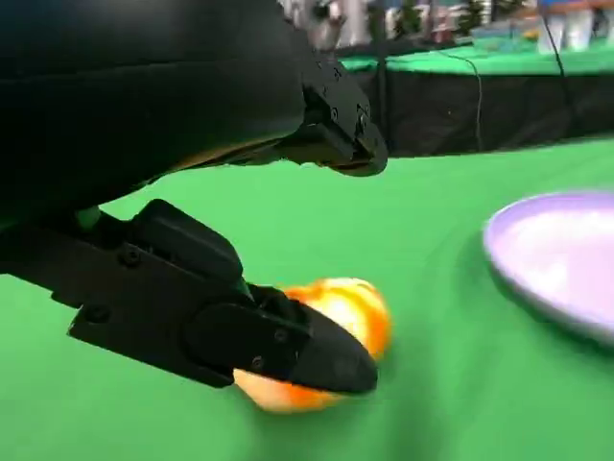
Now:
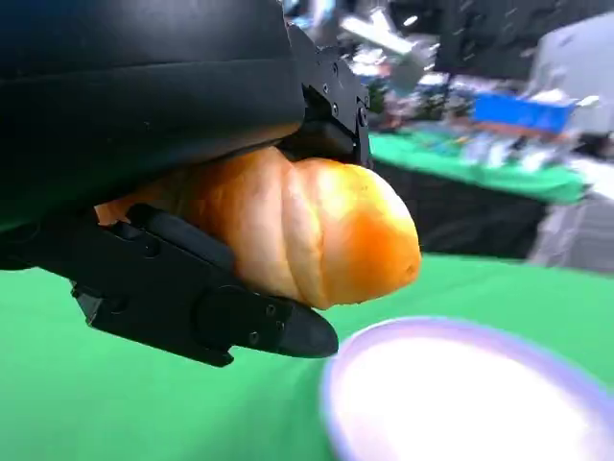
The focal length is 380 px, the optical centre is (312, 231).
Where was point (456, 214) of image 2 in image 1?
[539, 112]
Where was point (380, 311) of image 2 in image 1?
[507, 197]
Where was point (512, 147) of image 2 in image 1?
[593, 25]
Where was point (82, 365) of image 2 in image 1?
[277, 273]
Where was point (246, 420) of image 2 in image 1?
[431, 286]
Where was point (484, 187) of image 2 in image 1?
[570, 75]
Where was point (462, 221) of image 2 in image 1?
[547, 118]
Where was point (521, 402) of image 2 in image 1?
out of view
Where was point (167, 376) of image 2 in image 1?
[348, 269]
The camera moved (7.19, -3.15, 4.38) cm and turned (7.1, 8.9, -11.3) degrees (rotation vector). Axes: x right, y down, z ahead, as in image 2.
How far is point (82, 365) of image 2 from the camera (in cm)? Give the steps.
Match in image 1: (277, 273)
Lens distortion: small
Corrected for the turn = (277, 273) rotated by (-7.1, -8.9, 11.3) degrees = (202, 309)
Shift in x = 202 − 82 = 120 px
Pixels from centre = 202 − 312 = -110 px
Depth = (focal length × move right − pixels from centre × move ahead) ÷ shift = (380 × 7.19 − (-110) × 4.38) ÷ 120 = (2732.2 − (-481.8)) ÷ 120 = 3214 ÷ 120 = 26.8 cm
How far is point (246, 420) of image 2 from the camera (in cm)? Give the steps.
Match in image 1: (431, 286)
Lens distortion: small
Corrected for the turn = (431, 286) rotated by (-7.1, -8.9, 11.3) degrees = (354, 349)
Shift in x = 354 − 246 = 108 px
Pixels from centre = 354 − 312 = 42 px
Depth = (focal length × move right − pixels from centre × move ahead) ÷ shift = (380 × 7.19 − 42 × 4.38) ÷ 108 = (2732.2 − 183.96) ÷ 108 = 2548.24 ÷ 108 = 23.6 cm
